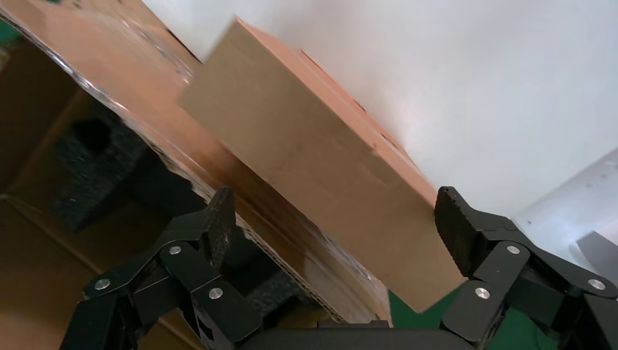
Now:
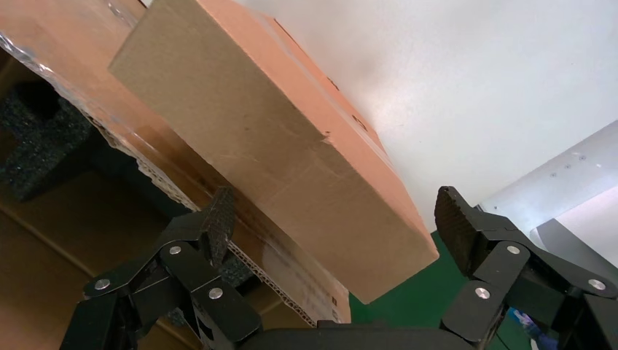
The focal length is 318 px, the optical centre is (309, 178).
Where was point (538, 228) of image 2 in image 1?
[578, 242]
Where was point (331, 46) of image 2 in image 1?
[357, 70]
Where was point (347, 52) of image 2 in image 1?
[373, 75]
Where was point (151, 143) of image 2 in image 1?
[204, 166]
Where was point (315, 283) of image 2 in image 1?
[358, 299]
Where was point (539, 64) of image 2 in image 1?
[564, 73]
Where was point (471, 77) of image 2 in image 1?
[496, 91]
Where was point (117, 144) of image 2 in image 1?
[175, 168]
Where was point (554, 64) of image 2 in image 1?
[579, 72]
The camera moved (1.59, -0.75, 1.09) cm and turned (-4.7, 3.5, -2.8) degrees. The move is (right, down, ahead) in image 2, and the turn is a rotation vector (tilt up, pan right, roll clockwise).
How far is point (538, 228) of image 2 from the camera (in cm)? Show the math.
In image 1: (578, 242)
Lens distortion: small
With the camera's turn undone = (578, 242) rotated by (4.7, -3.5, 2.8) degrees = (540, 225)
Parallax in y = 225 − 228 = -3 px, too small to triangulate
Depth by eye ≈ 88.2 cm
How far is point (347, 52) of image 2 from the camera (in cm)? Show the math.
In image 1: (373, 75)
Lens distortion: small
With the camera's turn undone = (373, 75) rotated by (4.7, -3.5, 2.8) degrees = (360, 50)
Parallax in x = 360 − 347 = 13 px
Pixels from centre = 360 − 309 = 51 px
Depth = (focal length × move right − pixels from centre × move ahead) ÷ parallax = (318 × 1.59 − 51 × 1.09) ÷ 13 = (505.62 − 55.59) ÷ 13 = 450.03 ÷ 13 = 34.6 cm
